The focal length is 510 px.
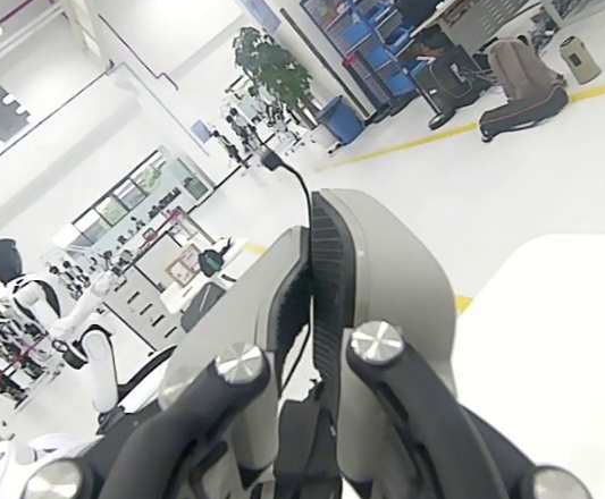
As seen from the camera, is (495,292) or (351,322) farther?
(495,292)

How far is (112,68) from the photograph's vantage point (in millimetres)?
7158

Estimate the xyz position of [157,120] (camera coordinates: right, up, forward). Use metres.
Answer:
(-2.102, 1.898, 7.258)

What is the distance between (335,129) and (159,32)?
3370 millimetres

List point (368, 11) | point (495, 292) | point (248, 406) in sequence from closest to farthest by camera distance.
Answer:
point (248, 406), point (495, 292), point (368, 11)

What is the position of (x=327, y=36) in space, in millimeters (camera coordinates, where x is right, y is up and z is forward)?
(259, 2191, 5039)

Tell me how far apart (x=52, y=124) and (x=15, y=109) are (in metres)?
0.647

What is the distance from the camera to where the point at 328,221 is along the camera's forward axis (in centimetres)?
11.8

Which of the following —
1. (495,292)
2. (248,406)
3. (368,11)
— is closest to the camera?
(248,406)

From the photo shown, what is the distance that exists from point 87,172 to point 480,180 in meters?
5.950

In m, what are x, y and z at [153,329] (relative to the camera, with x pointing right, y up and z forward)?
(-1.061, -0.556, 3.665)

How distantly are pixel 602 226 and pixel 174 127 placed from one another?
640.6cm

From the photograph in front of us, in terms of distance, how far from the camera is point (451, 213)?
2.774 metres

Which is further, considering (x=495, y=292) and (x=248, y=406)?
(x=495, y=292)

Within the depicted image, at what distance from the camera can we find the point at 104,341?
120.09 inches

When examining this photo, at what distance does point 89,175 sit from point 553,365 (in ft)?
24.431

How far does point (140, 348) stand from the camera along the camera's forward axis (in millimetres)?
3762

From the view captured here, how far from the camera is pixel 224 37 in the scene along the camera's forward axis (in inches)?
276.35

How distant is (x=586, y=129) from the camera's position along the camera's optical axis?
240.7cm

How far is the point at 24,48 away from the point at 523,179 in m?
7.313

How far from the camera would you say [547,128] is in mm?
2688

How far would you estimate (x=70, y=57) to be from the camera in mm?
7199

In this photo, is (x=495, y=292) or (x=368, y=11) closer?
(x=495, y=292)
